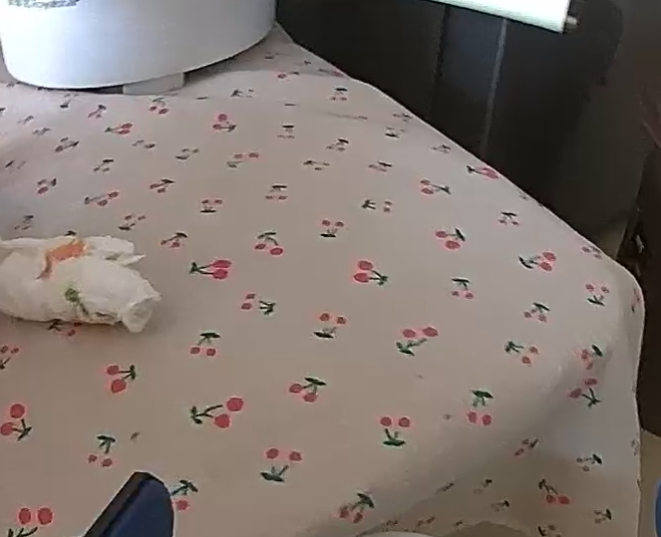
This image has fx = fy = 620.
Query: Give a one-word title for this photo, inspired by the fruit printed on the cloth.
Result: Cherries
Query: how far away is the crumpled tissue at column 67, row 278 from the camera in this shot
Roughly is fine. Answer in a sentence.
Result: The camera is 22 cm from the crumpled tissue at column 67, row 278.
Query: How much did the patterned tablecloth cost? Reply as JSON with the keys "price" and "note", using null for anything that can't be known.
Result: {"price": null, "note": "The photo can't show what the tablecloth cost."}
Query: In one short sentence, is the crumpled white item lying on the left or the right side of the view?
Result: It is lying on the left side.
